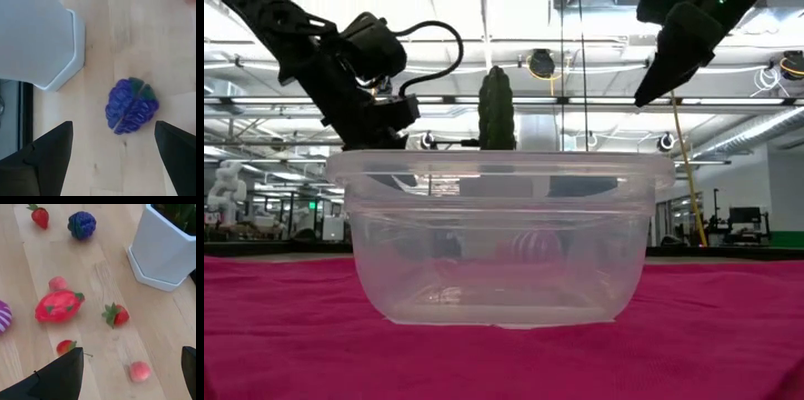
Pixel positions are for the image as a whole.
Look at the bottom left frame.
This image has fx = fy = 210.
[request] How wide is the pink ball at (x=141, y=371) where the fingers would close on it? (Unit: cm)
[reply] 3.0 cm
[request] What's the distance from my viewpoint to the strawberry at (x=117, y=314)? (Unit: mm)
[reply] 327 mm
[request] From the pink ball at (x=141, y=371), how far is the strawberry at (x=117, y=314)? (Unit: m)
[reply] 0.094 m
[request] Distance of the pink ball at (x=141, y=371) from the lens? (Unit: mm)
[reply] 303 mm
